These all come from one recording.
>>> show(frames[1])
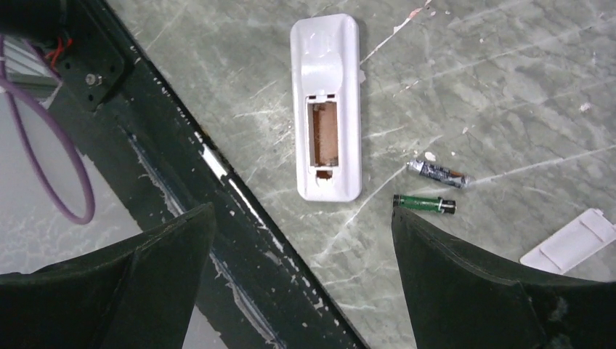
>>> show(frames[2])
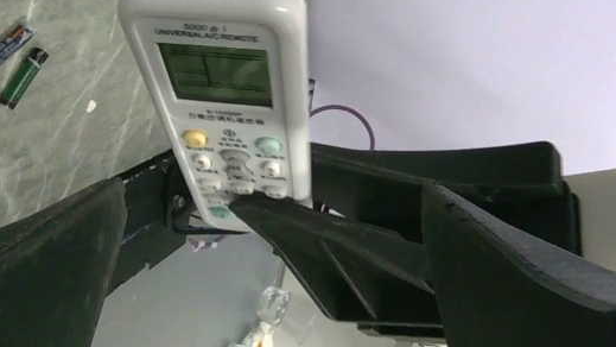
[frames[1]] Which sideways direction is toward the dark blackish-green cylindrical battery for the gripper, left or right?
Right.
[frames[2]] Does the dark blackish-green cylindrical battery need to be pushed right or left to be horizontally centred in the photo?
Right.
